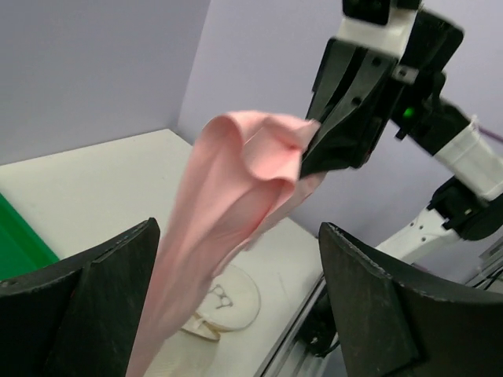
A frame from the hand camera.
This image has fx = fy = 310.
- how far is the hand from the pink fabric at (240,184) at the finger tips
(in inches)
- roughly 2.3 inches
